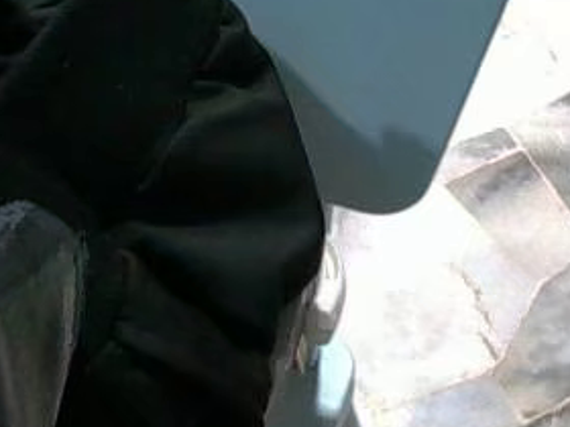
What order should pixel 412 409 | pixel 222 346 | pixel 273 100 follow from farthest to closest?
pixel 412 409 > pixel 273 100 > pixel 222 346

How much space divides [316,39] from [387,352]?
1.797 feet

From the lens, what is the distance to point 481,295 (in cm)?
88.7

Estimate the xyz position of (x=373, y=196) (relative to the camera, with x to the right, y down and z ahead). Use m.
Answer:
(0.043, -0.008, 0.405)

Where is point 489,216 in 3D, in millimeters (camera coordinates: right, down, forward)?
(232, 4, 942)

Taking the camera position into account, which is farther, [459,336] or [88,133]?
[459,336]

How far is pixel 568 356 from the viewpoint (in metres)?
0.84

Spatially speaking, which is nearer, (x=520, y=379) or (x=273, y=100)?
(x=273, y=100)

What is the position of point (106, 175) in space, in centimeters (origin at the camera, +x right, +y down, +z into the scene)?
(-4.9, -1.0, 22.8)

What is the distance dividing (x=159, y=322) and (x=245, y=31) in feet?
0.36

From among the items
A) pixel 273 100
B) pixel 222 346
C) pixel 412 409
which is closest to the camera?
pixel 222 346

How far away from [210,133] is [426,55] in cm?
13.8

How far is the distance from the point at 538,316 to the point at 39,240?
84.1cm

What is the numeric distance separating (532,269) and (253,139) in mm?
716

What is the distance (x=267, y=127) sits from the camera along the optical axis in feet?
0.84

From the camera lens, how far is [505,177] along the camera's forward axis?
97.2cm

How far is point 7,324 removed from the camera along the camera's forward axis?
75 mm

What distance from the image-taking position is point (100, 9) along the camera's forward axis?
23.4cm

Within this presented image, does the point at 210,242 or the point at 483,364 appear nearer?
the point at 210,242

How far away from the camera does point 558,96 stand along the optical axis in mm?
1040

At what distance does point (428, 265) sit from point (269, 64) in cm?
65.8

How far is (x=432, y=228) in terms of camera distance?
936 millimetres

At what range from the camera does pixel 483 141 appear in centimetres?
100.5
